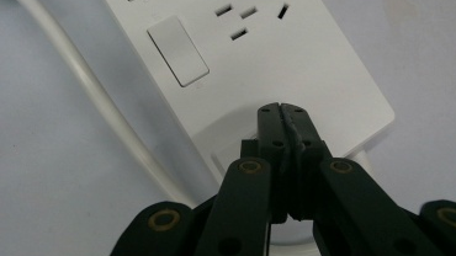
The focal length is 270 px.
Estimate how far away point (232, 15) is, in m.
0.118
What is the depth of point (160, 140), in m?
0.133
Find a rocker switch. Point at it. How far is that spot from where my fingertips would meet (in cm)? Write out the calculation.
Where the fingertips would meet: at (285, 129), depth ≈ 11.2 cm
Rocker switch: at (178, 51), depth ≈ 11.3 cm
Ahead = object depth - fingertip depth = 11.3 - 11.2 = 0.1 cm
Right of the fingertips ≈ -4.5 cm
Down from the fingertips ≈ -3.3 cm
Total distance = √(ahead² + right² + down²) = √(0.1² + (-4.5)² + (-3.3)²) = 5.6 cm
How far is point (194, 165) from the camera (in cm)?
13.3
